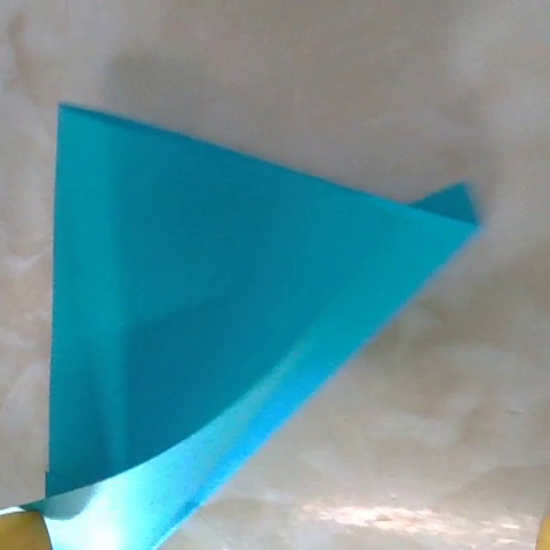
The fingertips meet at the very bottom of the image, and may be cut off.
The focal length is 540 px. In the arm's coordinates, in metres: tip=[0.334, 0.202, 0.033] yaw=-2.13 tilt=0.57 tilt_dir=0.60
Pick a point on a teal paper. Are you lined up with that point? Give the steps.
Teal paper: pixel (224, 275)
Going straight down, the gripper lands at: (353, 482)
Offset right in the picture ≈ -0.025 m
Offset up in the picture ≈ 0.043 m
Picture right, in the arm's axes = (cos(yaw), sin(yaw)) = (cos(-2.13), sin(-2.13)) = (-0.531, -0.848)
Picture up, in the arm's axes = (-sin(yaw), cos(yaw)) = (0.848, -0.531)
Move = offset right * picture right + offset up * picture up = -0.025 * (-0.531, -0.848) + 0.043 * (0.848, -0.531) = (0.050, -0.002) m
New position = tip + move = (0.334, 0.202) + (0.050, -0.002) = (0.384, 0.200) m
Length of the move = sqrt(0.050^2 + (-0.002)^2) = 0.050 m
Lined up (within 0.02 m)? 0.050 >= 0.02, so no
